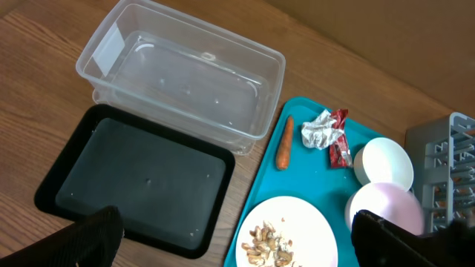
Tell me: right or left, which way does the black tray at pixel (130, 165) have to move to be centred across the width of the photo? right
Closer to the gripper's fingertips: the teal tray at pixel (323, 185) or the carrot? the carrot
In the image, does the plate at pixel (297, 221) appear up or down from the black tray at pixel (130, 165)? down
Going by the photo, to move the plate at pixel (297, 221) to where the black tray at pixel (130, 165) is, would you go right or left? left
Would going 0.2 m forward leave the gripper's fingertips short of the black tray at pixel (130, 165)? yes
